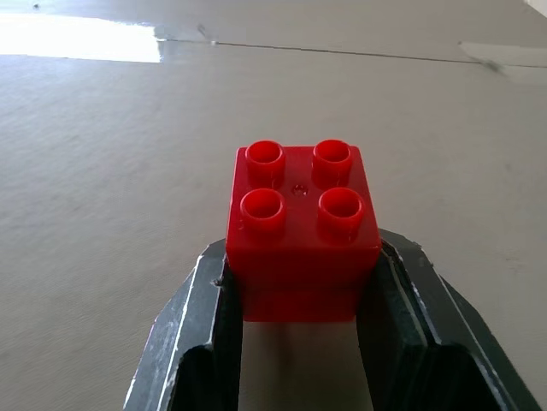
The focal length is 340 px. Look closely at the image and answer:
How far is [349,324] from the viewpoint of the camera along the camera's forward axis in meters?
0.093

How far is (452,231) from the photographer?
0.117 metres

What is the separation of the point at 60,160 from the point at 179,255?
71mm

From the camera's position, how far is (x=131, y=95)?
169 millimetres

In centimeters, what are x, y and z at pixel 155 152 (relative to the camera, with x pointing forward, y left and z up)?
(14.0, 4.7, 2.3)

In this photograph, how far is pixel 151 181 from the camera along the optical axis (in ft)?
0.423

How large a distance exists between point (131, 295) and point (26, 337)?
2.7 centimetres

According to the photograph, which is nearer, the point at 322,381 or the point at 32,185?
the point at 322,381

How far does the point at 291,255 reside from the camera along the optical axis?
0.068m

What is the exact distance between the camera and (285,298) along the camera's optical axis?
79 millimetres

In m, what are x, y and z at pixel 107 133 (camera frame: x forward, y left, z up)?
(0.147, 0.071, 0.033)

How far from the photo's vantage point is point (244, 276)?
0.242ft

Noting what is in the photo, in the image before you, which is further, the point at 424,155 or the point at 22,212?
the point at 424,155

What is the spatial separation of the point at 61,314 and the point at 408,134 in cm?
15.1

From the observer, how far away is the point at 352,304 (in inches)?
3.16

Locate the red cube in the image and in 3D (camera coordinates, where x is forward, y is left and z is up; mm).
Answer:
(301, 226), at (70, -6, -4)

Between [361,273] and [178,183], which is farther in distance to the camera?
[178,183]

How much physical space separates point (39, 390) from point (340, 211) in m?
0.082
